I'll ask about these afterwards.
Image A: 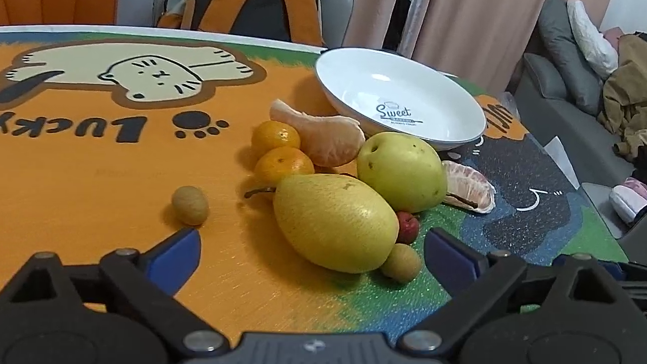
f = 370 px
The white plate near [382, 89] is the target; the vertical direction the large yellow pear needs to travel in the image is up.
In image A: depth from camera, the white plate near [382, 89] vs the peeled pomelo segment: farther
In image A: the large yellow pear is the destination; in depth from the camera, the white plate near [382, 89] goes closer
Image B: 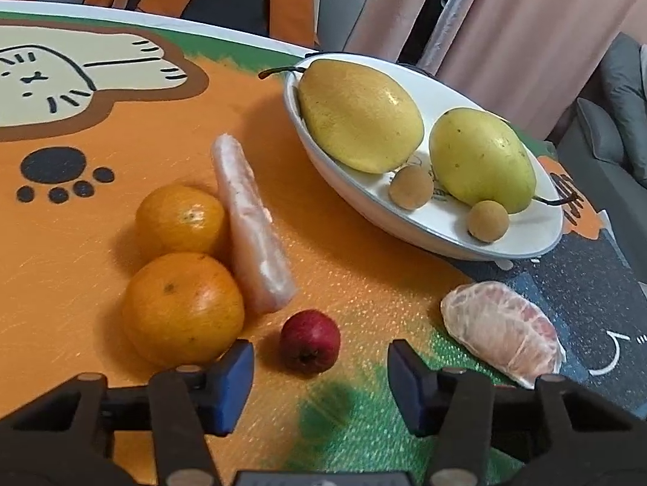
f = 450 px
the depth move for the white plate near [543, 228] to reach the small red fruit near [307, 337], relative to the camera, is closer
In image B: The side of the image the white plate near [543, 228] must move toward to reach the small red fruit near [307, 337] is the left.
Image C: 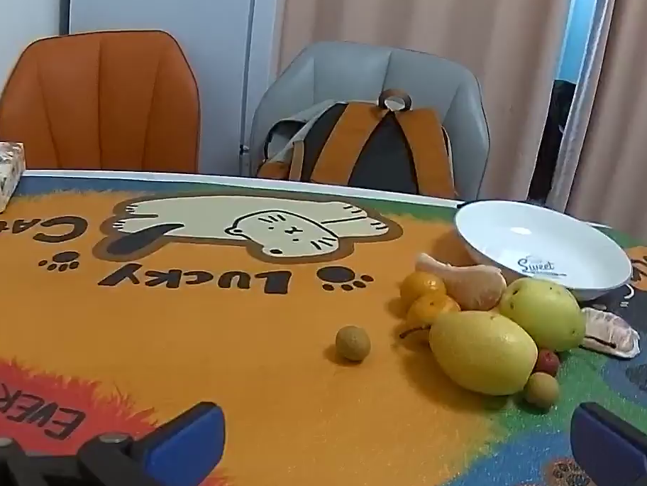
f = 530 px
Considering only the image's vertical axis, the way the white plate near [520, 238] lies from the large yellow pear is up.
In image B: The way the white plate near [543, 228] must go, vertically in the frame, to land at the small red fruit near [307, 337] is down.
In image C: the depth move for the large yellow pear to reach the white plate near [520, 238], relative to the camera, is farther
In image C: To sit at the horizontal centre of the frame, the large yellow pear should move left.
